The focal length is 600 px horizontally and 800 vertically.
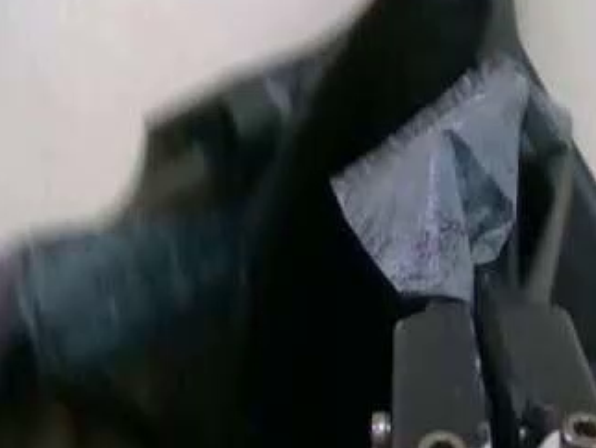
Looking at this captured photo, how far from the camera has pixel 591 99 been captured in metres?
0.30

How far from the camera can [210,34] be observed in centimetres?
39.4

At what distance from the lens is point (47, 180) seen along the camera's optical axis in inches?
18.08

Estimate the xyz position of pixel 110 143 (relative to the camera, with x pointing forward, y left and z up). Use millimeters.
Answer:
(434, 123, 39)

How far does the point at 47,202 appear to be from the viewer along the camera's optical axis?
0.46 metres

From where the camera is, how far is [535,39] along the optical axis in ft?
1.03

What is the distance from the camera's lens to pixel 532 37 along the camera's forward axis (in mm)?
314

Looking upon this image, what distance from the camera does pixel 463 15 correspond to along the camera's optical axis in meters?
0.27

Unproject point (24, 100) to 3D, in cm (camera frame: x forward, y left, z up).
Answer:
(45.9, 18.5, 6.2)

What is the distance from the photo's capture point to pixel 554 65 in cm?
31.0

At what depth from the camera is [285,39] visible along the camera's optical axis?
0.37 m
